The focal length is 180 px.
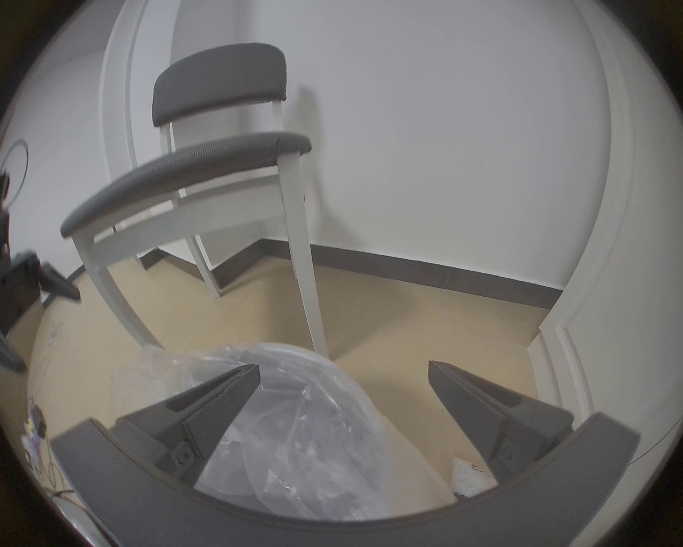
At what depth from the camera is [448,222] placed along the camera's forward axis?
49.2cm

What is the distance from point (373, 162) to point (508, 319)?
64.7cm

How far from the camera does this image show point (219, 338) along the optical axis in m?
0.469

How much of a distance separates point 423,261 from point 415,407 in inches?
17.06

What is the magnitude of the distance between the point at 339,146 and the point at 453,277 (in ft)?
1.827

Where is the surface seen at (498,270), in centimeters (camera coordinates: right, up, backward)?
(51.1, 1.2, -49.1)

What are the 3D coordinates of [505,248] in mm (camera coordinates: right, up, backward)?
(504, 79, -448)

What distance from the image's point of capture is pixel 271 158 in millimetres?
160

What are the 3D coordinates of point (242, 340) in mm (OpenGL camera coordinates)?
(-283, -189, -467)

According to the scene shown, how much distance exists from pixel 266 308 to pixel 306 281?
37.2cm

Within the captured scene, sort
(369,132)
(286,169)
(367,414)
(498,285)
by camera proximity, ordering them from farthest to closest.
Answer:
(498,285) → (369,132) → (286,169) → (367,414)

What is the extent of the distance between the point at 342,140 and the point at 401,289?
1.698 ft

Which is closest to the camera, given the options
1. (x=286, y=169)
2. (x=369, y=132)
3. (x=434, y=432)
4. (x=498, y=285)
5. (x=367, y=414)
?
(x=367, y=414)

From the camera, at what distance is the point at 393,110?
38.0cm

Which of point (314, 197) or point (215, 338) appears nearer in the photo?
point (215, 338)

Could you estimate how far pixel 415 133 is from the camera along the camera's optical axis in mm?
395

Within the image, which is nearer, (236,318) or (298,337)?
(298,337)

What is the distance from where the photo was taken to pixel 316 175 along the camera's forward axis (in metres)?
0.566

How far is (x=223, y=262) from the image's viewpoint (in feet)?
2.123

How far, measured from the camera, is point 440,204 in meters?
0.475

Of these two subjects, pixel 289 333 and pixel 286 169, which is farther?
pixel 289 333

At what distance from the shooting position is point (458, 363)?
0.377 metres

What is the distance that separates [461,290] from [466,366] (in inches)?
11.53
